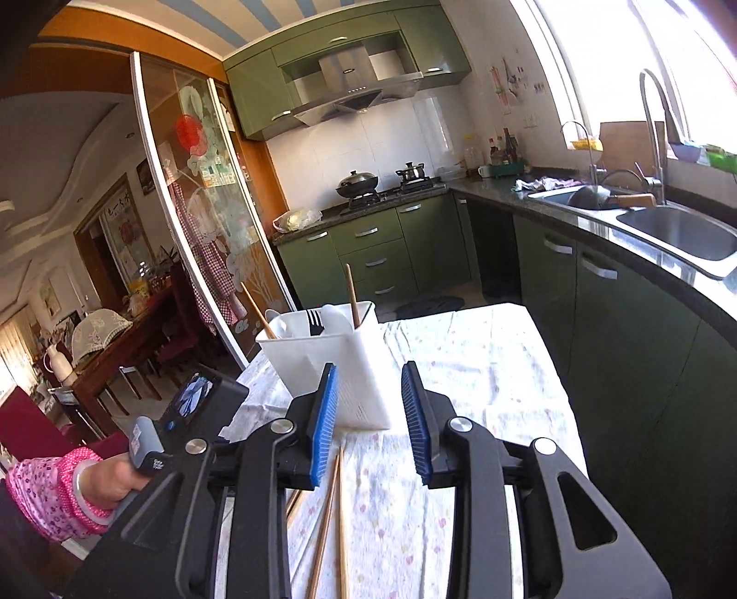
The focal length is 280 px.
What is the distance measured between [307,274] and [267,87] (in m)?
1.487

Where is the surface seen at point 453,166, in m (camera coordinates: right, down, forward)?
(0.714, -1.137, 2.062)

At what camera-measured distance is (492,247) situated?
128.4 cm

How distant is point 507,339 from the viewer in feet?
1.346

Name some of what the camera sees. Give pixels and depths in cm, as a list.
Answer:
- caddy (364, 369): 29.0 cm
- black fork (314, 321): 35.4 cm

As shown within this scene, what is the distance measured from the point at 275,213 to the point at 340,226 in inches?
25.01

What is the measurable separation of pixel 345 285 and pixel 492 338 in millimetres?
1672

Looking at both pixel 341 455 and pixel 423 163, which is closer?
pixel 341 455

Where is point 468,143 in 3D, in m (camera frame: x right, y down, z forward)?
(0.851, -1.331, 1.976)

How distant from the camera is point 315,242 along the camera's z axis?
1900mm

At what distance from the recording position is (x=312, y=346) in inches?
11.50

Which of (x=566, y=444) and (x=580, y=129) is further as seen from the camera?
(x=580, y=129)

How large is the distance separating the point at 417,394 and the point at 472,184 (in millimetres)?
1766

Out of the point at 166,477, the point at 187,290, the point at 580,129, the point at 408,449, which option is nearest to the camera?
the point at 166,477

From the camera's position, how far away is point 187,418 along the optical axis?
0.620ft

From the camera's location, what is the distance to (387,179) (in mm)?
2190

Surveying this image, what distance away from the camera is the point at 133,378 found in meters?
2.198

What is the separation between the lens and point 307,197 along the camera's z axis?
7.485ft
